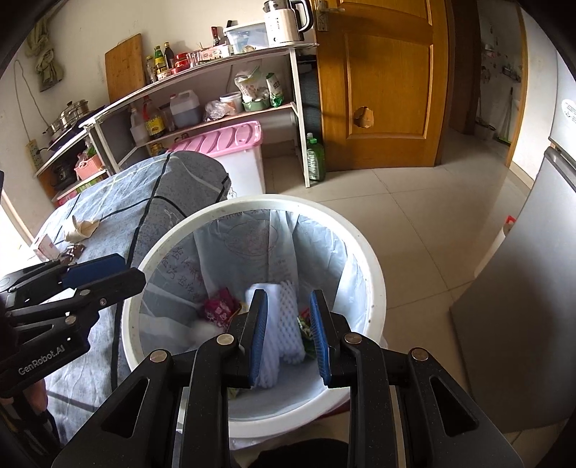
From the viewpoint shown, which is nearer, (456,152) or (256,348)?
(256,348)

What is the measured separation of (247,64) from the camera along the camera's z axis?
81.1cm

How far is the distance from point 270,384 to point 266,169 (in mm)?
1261

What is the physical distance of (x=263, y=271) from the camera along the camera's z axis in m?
0.298

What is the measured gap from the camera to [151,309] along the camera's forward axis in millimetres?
194

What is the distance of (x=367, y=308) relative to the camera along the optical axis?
0.149 meters

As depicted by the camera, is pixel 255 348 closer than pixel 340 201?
Yes

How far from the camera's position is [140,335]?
0.159 meters

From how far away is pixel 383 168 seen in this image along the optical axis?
118.8 cm

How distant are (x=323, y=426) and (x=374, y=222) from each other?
79.4 cm

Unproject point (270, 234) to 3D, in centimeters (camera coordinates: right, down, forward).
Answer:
(-2.0, -1.0, 27.0)

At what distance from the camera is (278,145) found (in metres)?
1.331

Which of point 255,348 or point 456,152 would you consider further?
point 456,152

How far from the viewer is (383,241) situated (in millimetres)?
830

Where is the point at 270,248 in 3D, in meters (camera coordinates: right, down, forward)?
(-0.020, 0.008, 0.280)

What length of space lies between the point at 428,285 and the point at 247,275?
679 millimetres

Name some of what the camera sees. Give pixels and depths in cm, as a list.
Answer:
- bin (374, 281): 15.8 cm
- red wrapper (217, 307): 27.2 cm

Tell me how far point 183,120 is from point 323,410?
4.436 feet
